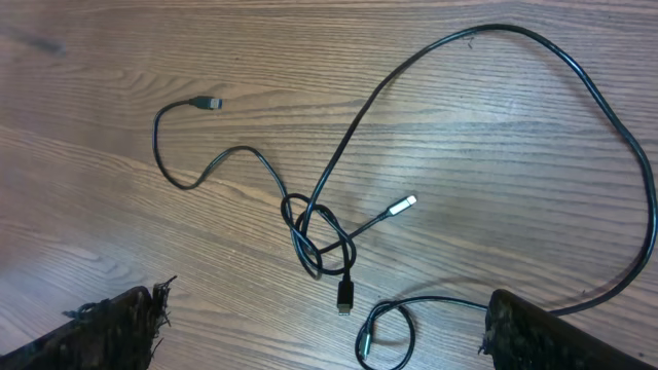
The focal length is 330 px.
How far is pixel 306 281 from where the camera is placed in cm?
38.1

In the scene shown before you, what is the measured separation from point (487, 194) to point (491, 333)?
24.0cm

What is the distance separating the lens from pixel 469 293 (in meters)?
0.32

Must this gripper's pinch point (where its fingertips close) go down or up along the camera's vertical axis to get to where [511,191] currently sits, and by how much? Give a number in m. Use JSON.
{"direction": "up", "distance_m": 0.027}

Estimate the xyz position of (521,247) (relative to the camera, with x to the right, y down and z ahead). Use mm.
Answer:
(177, 58, 299)

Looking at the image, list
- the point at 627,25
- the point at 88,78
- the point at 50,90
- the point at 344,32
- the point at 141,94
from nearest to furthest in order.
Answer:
the point at 627,25 < the point at 344,32 < the point at 141,94 < the point at 88,78 < the point at 50,90

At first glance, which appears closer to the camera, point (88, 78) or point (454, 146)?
point (454, 146)

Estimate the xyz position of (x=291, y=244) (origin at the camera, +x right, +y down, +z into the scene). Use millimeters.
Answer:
(-40, 70, 386)

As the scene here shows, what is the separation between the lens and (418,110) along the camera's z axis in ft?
1.07

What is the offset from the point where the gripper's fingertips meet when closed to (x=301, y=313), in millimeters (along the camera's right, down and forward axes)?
(-28, 116, 290)

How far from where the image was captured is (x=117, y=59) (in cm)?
48.0

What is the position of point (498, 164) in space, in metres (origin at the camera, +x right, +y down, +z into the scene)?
(0.157, -0.017, 0.304)

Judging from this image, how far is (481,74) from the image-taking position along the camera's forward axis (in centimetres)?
30.5

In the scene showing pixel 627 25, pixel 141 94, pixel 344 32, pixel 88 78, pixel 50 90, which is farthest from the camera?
pixel 50 90

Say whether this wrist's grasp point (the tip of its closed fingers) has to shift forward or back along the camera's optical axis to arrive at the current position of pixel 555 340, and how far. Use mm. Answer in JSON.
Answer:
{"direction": "back", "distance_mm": 27}

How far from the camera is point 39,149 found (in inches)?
21.85

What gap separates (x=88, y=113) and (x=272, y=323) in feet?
1.38

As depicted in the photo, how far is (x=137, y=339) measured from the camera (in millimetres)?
83

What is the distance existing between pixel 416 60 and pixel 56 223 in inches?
23.96

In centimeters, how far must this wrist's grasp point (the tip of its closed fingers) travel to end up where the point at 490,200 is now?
26.2

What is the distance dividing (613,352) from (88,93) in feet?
2.07

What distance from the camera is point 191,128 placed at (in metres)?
0.43

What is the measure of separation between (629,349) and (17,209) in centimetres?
85.8

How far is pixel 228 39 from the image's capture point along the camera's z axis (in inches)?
16.03

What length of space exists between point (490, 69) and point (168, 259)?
17.76 inches

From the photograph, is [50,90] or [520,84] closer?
[520,84]
